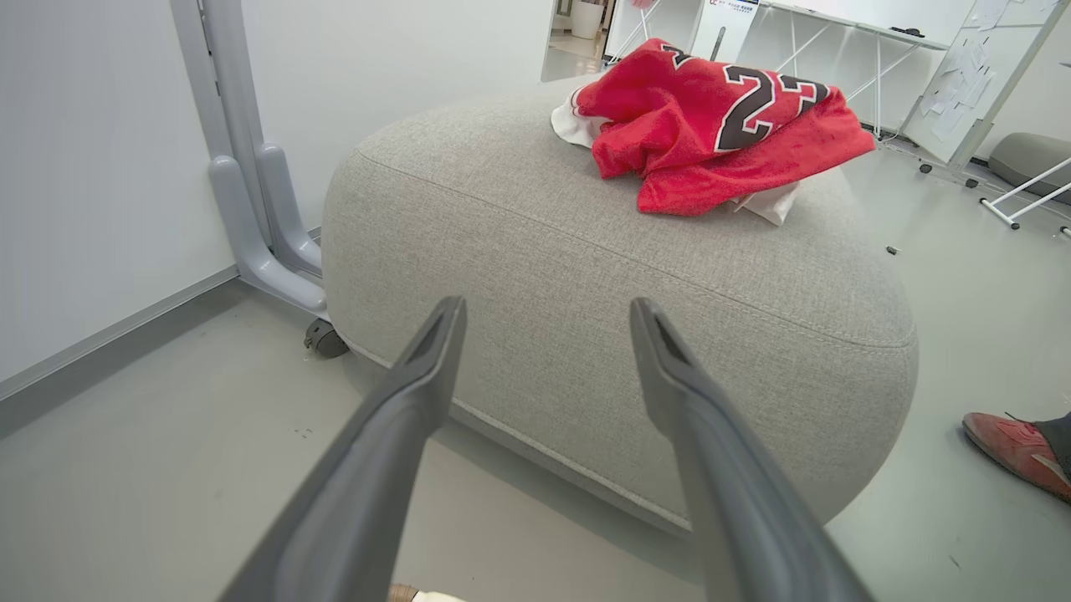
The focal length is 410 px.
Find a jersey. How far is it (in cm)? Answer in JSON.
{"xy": [711, 117], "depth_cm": 29.8}
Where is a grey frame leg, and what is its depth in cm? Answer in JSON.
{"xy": [243, 210], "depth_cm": 54.0}
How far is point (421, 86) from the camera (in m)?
0.78
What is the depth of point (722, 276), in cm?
28.7
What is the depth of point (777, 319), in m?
0.28
